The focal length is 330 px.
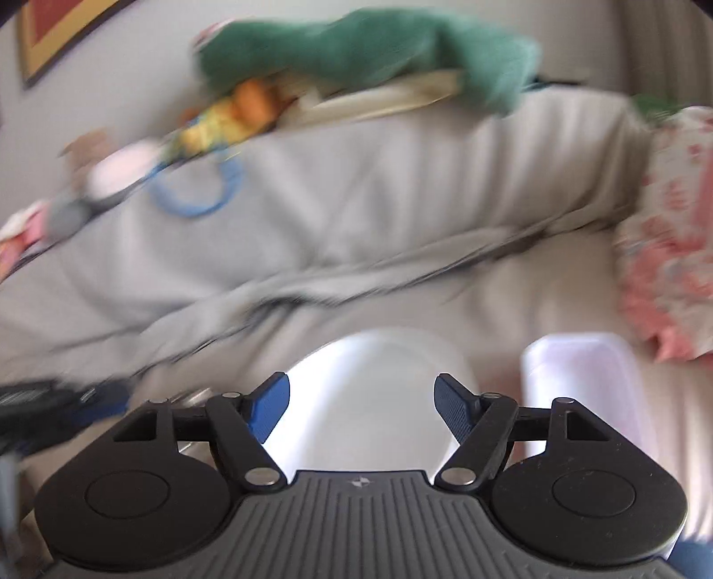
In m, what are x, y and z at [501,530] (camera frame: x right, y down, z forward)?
(0.024, 0.039, 0.042)

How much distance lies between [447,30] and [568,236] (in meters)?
0.414

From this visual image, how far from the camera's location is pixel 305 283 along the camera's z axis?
0.519 m

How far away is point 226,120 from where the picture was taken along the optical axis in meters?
0.462

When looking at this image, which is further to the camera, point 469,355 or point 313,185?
point 313,185

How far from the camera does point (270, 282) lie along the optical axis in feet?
1.904

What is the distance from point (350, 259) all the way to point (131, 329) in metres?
0.505

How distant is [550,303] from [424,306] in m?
0.177

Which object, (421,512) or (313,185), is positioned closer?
(421,512)

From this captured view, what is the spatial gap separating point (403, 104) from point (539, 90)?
0.281 m

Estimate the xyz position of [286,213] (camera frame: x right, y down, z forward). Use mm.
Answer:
(-124, -144, 530)

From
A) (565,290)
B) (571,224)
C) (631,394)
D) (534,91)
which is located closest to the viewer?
(631,394)

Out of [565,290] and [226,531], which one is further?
[565,290]

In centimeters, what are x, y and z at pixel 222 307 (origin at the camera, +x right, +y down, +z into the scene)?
(-24.9, 1.3, 56.1)

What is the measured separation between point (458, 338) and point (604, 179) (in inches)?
18.56

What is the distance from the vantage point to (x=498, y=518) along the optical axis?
4.5 cm

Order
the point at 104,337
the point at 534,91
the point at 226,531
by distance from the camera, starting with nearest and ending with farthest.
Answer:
the point at 226,531, the point at 534,91, the point at 104,337

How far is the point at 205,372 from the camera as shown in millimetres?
448

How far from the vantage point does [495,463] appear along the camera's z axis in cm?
6.0

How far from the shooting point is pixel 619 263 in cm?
39.1

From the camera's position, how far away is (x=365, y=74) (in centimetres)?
40.3

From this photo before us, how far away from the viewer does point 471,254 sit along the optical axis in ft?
1.630

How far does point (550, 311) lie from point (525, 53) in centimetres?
41.0
